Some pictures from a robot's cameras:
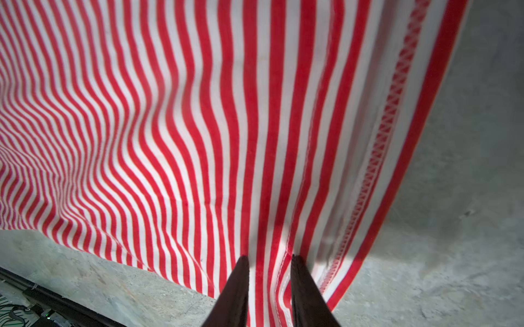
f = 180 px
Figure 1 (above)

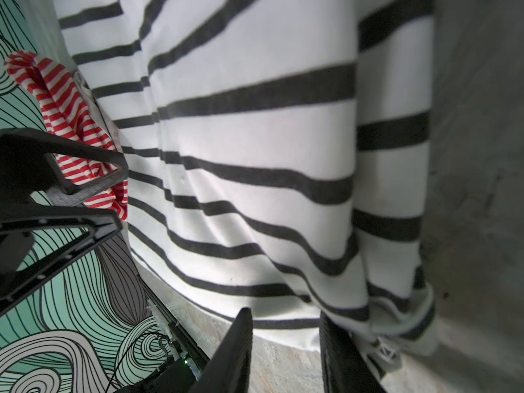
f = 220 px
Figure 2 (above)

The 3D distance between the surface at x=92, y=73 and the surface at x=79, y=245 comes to 9.9 cm.
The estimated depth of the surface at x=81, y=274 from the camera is 54.6 cm.
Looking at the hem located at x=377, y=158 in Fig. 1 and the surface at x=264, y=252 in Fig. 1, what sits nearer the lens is the hem located at x=377, y=158 in Fig. 1.
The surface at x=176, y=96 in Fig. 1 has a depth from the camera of 8.4 cm.
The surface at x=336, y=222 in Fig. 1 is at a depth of 8.6 cm.
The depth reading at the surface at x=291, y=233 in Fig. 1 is 9.5 cm.
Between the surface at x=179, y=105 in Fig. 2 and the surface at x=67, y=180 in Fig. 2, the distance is 20.0 cm.
